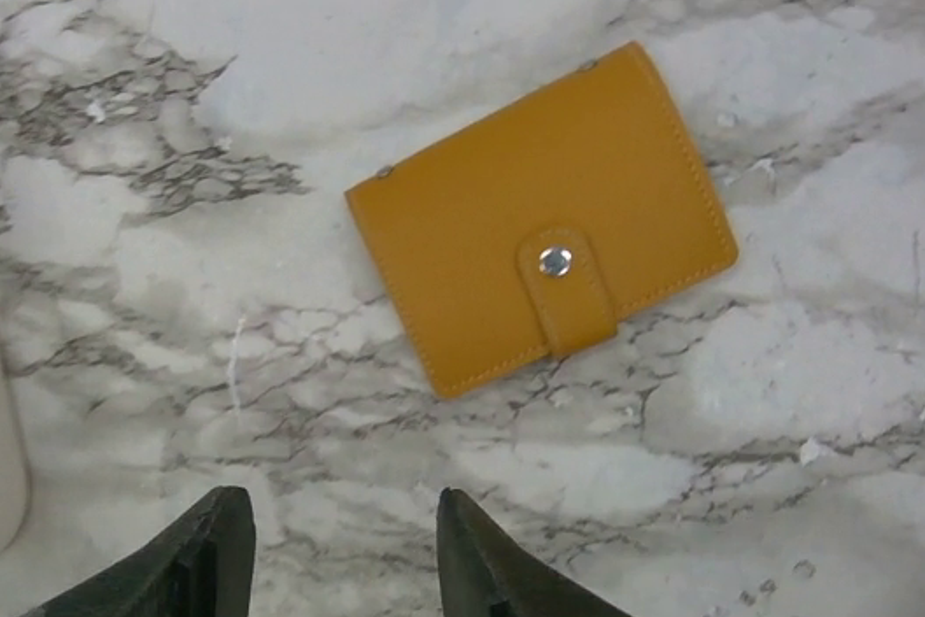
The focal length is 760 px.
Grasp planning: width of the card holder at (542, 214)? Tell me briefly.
The breadth of the card holder at (542, 214) is about 10.3 cm.

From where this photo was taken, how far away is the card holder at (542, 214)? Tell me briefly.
From where the picture was taken, the card holder at (542, 214) is about 23.7 cm away.

